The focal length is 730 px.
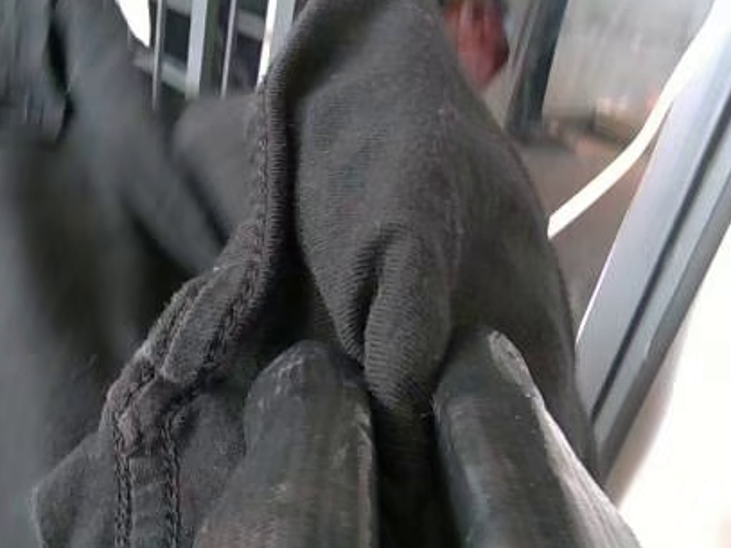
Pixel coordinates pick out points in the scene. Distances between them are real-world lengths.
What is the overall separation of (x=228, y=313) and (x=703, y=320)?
734 millimetres

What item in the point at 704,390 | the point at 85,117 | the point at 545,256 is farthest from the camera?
the point at 704,390

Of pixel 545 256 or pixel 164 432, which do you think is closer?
pixel 164 432

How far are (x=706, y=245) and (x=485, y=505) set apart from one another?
2.436 ft

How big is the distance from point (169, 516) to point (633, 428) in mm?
797

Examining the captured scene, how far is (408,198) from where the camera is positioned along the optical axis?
0.096m

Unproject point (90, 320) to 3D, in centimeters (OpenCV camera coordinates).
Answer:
(-5.1, 0.9, 13.4)

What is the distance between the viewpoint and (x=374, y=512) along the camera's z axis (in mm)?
63

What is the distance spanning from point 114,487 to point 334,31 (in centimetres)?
7.7

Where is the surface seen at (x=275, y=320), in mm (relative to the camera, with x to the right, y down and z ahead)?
(-13, 6, 100)

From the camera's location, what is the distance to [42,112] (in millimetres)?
191

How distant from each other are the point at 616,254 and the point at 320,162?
2.264 ft

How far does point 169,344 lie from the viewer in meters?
0.099

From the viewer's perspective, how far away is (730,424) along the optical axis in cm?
73.4

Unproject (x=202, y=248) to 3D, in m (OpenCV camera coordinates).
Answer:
(-0.033, -0.005, 0.146)

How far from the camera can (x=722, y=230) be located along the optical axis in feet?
2.379

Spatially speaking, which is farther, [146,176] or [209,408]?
[146,176]

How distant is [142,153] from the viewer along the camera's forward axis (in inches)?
6.54

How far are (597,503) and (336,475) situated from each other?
0.023m

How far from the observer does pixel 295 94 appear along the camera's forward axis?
11.3 centimetres

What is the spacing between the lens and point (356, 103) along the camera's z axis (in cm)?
11.1

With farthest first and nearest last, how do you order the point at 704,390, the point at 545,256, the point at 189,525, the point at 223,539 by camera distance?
the point at 704,390 > the point at 545,256 > the point at 189,525 > the point at 223,539
